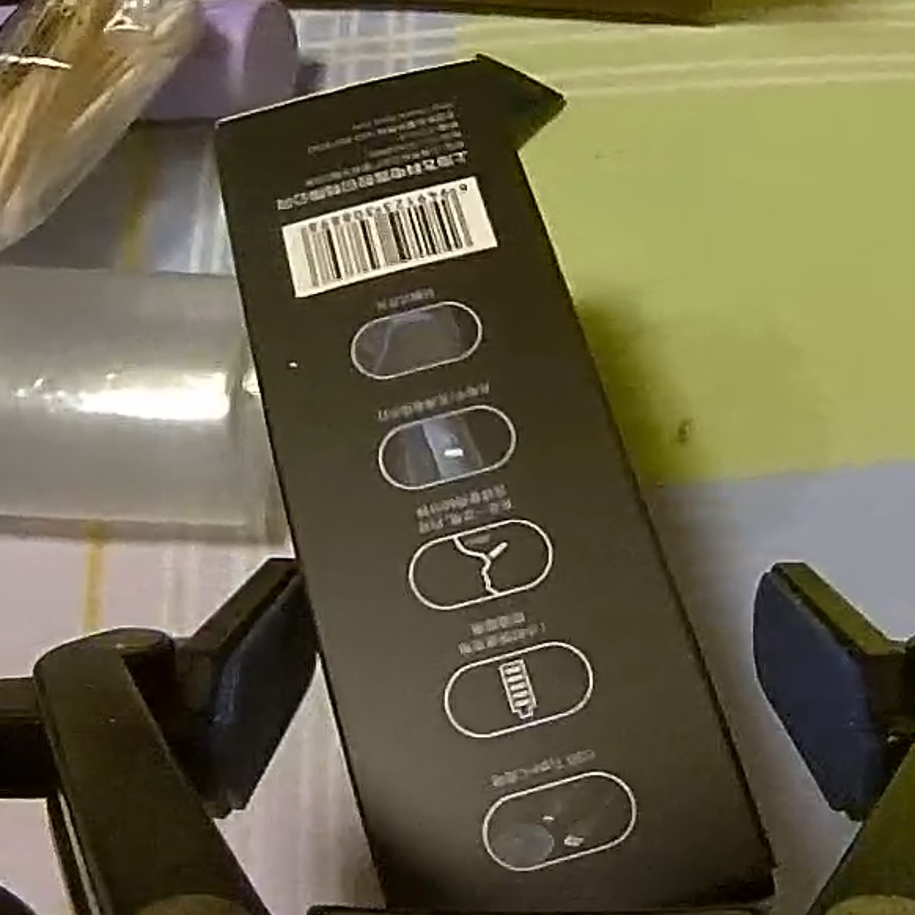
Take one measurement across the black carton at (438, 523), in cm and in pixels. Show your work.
Physical span ~ 4.2 cm
Edges: (301, 561), (630, 470)
Apparent span = sqrt((630 - 301)**2 + (561 - 470)**2) = 341 px
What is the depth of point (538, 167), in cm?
26.7
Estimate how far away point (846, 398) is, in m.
0.234
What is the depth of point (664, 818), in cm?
12.1
